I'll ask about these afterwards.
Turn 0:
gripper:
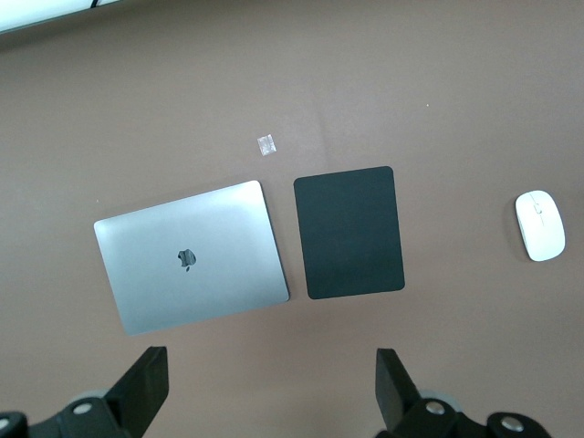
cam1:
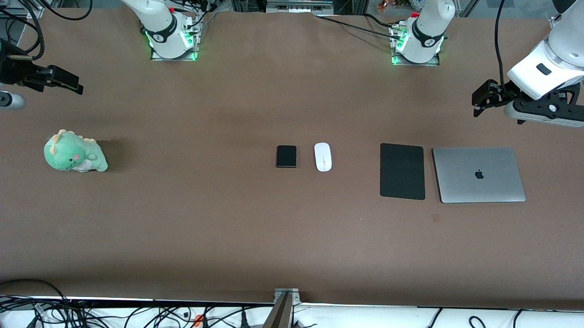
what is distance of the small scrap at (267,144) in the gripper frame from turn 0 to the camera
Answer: 0.585 m
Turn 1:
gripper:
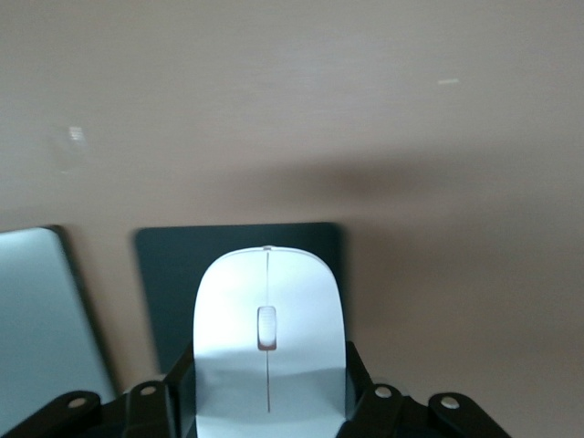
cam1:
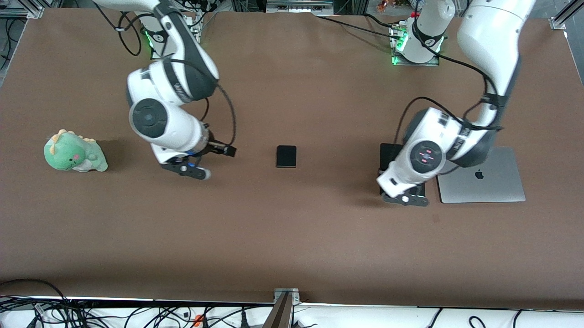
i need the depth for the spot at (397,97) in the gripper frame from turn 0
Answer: 0.562 m
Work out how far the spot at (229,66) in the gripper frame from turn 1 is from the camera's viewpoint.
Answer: 0.226 m
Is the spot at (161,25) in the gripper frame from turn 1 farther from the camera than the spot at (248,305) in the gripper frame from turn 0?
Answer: No
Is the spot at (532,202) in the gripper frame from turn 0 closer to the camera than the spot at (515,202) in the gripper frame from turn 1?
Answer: No
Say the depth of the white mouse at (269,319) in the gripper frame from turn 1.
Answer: 0.137 m
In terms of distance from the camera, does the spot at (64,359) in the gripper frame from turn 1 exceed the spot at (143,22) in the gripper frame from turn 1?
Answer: Yes
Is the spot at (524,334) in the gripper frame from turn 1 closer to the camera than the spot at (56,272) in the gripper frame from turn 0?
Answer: Yes
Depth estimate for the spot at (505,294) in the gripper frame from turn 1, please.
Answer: 0.243 m
